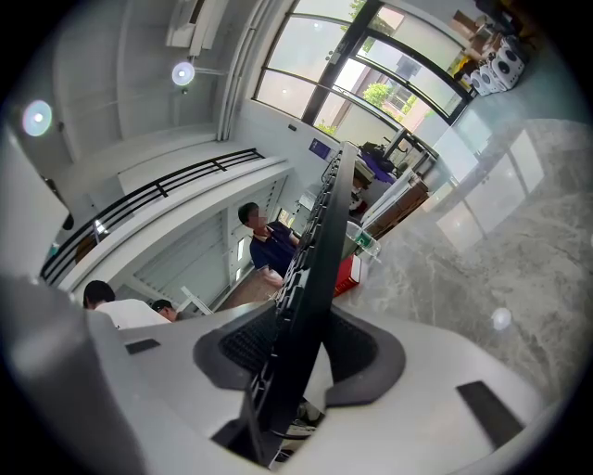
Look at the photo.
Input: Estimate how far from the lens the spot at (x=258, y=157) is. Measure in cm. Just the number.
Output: 296.8
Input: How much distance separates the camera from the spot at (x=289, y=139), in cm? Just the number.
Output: 253.9
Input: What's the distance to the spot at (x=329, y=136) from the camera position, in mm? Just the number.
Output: 2270
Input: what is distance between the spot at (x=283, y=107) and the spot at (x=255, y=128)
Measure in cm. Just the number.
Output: 74.7
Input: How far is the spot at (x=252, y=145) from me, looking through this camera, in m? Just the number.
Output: 2.789
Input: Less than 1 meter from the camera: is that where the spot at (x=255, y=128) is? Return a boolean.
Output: false
